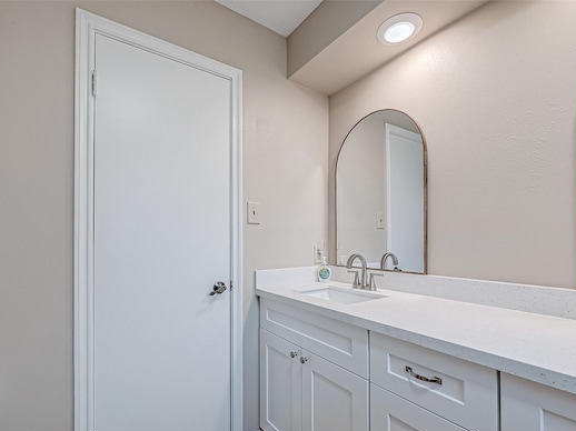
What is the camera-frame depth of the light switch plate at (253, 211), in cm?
169.1
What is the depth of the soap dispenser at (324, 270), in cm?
190.6
